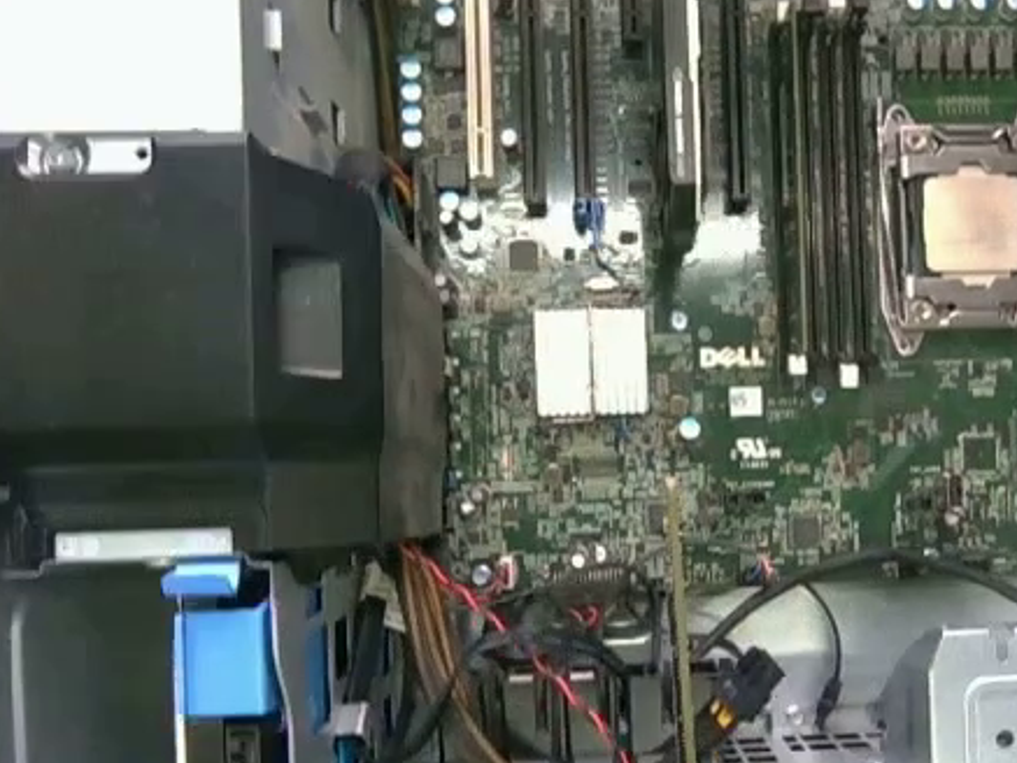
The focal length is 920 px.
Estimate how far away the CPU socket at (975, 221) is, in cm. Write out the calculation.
Real span ≈ 8.3 cm
Opposite edges: (975, 126), (975, 329)
Span in pixels = 329 − 126 = 203 px
Distance = focal length × real span ÷ span in pixels = 920 × 8.3 ÷ 203 = 37.6 cm
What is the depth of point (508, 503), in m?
0.370
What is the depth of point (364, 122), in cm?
34.1
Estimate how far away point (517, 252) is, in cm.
36.9
